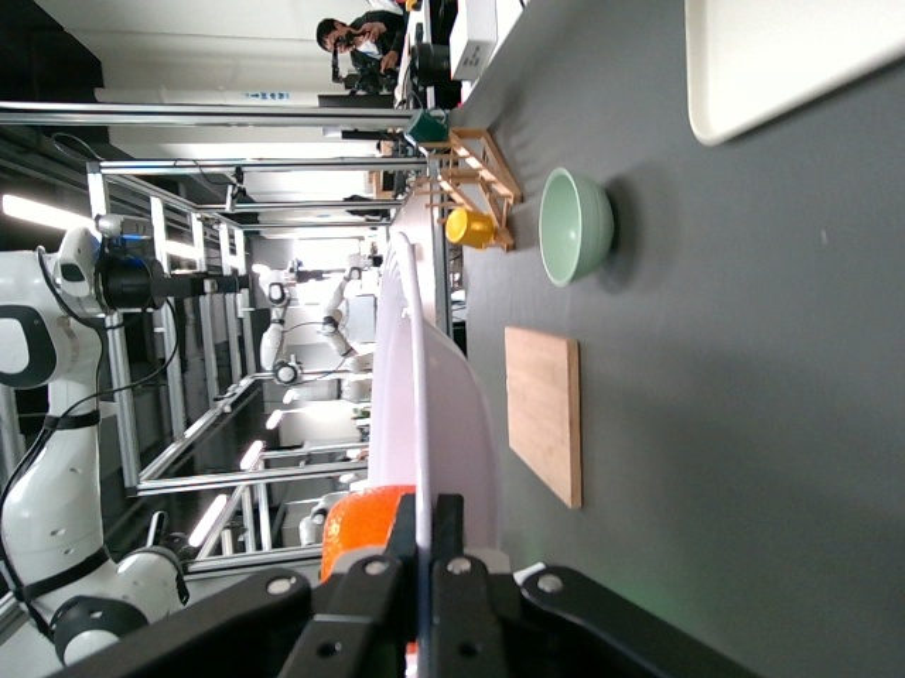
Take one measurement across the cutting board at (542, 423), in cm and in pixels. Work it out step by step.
Physical size ≈ 24.2 cm
Opposite edges: (541, 333), (544, 483)
Apparent size = sqrt((544 - 541)^2 + (483 - 333)^2) = 150 px
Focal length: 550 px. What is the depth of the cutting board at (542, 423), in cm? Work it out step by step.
Depth = focal length * physical size / apparent size = 550 * 24.2 / 150 = 88.7 cm
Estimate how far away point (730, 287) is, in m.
0.435
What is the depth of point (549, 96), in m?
0.796
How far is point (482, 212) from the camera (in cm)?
116.4
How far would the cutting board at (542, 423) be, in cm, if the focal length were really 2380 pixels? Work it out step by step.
Depth = focal length * physical size / apparent size = 2380 * 24.2 / 150 = 384.0 cm
